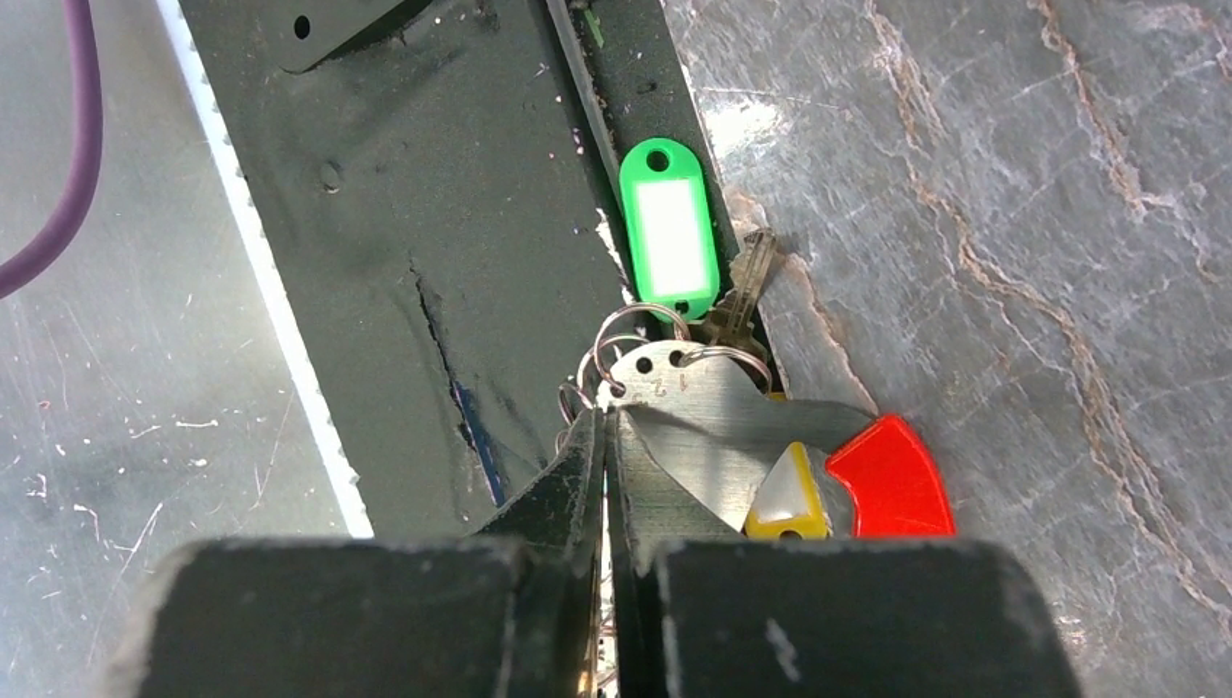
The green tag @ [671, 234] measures 2.2 cm across.
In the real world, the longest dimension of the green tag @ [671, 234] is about 4.4 cm.
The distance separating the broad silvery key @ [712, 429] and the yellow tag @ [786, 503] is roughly 2.4 cm.
